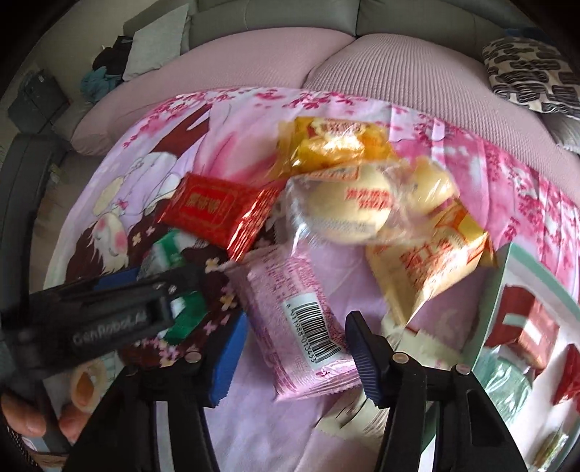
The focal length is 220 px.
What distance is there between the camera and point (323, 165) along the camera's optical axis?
154 millimetres

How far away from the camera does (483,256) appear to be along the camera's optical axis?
115 millimetres

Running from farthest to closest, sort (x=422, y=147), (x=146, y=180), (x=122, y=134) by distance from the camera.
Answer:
(x=122, y=134), (x=146, y=180), (x=422, y=147)

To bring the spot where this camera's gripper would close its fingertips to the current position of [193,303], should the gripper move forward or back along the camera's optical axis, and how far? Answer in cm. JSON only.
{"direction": "forward", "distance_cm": 2.3}

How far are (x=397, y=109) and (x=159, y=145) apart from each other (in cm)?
31.6

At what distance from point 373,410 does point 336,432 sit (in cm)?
3.4

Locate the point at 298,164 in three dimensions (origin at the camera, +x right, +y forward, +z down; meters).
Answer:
(0.003, 0.153, -0.067)

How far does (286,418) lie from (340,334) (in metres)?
0.074

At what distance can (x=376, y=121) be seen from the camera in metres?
0.203

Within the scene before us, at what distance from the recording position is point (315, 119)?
0.485 ft

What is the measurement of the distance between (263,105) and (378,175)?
0.694ft

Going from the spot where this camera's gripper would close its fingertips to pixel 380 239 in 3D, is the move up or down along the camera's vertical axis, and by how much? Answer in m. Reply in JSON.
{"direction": "up", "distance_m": 0.046}

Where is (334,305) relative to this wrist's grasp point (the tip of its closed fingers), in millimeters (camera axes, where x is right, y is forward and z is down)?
(26, 15, -4)

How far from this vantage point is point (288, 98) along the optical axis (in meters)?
0.239

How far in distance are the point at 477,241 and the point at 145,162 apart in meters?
0.355

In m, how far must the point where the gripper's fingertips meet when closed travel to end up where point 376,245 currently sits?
0.067

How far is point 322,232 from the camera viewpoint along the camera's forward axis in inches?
4.97

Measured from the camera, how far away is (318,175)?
0.403 ft

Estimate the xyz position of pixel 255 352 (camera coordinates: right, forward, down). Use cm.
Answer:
(-2.6, 14.2, 6.6)

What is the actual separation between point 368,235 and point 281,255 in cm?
5.0

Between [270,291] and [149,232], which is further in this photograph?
[149,232]

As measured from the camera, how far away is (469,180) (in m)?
0.160

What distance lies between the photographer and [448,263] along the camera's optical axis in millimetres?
106

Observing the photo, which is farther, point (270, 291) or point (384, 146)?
point (384, 146)

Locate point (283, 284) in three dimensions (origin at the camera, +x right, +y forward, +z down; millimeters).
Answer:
(-6, 123, 15)

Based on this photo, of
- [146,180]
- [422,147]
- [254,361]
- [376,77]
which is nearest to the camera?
[254,361]

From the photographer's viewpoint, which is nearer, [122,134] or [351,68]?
[351,68]
